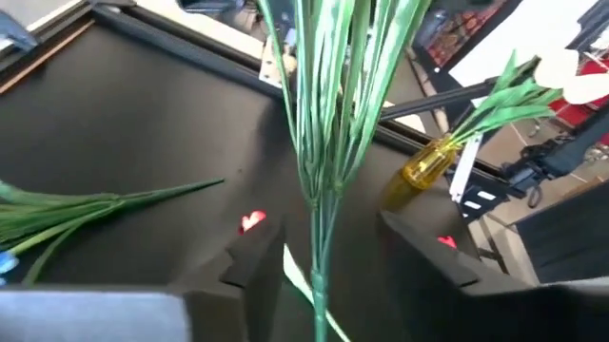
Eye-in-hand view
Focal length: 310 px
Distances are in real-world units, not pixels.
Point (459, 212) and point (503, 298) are 63.6 centimeters apart.
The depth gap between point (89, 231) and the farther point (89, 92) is 10.4 centimeters.
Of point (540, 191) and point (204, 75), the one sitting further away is point (540, 191).
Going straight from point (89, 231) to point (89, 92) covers 20.6 centimeters.
